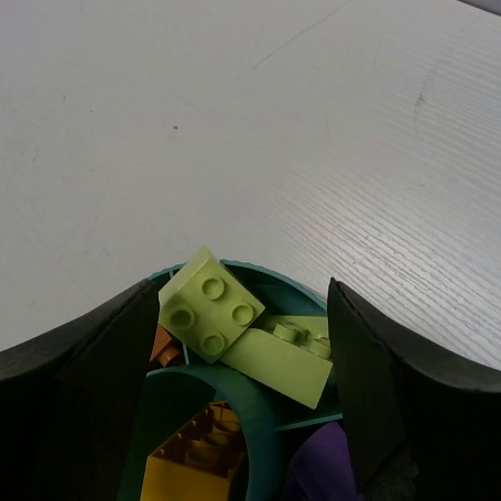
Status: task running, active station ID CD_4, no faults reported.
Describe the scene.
A teal container with compartments sits on a pale, lightly scuffed surface, holding toy building bricks in light green, yellow, orange and purple. Two dark gripper fingers reach in from the lower left and lower right.
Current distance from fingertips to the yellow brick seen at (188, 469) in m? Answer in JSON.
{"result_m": 0.066}
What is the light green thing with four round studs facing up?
A toy building brick
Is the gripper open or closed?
The gripper is open, with a wide gap between its fingers.
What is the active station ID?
CD_4
